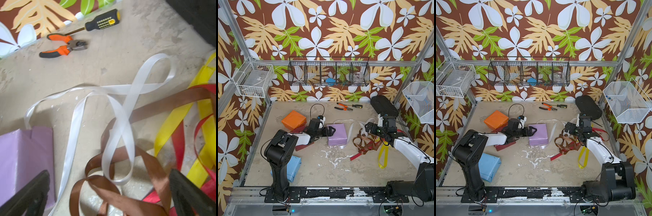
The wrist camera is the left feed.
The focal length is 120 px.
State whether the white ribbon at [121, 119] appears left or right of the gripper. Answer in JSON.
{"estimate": "right"}

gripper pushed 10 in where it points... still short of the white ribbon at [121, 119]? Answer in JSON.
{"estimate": false}

